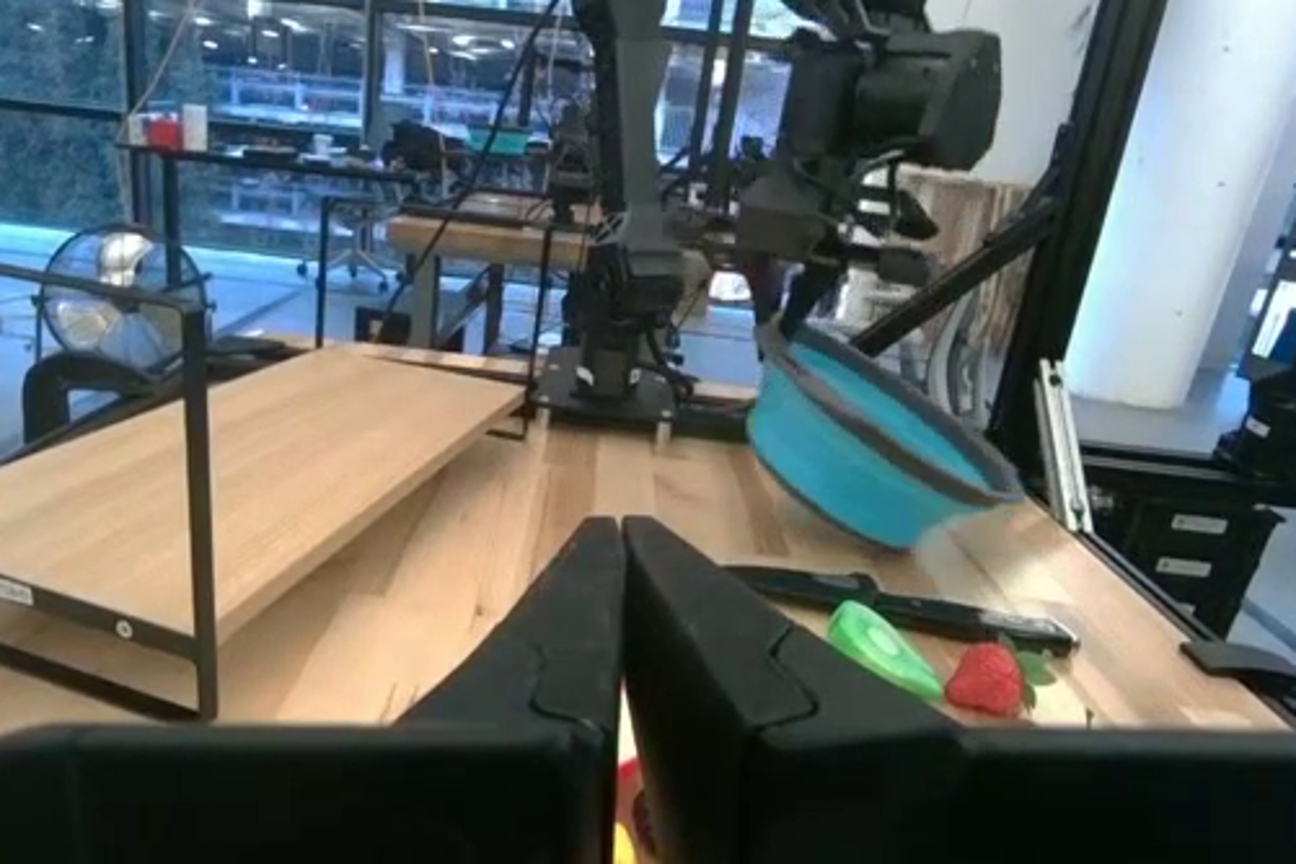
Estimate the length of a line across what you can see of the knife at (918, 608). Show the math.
Actual size ≈ 19.6 cm
Endpoints: (731, 566), (1076, 645)
Apparent size = √((1076 - 731)² + (645 - 566)²) = 354 px
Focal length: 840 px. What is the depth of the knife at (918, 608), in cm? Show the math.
Depth = focal length · actual size / apparent size = 840 · 19.6 / 354 = 46.5 cm
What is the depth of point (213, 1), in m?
3.72
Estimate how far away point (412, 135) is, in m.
3.37
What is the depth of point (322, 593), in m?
0.46
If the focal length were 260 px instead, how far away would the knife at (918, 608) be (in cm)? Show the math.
Depth = focal length · actual size / apparent size = 260 · 19.6 / 354 = 14.4 cm
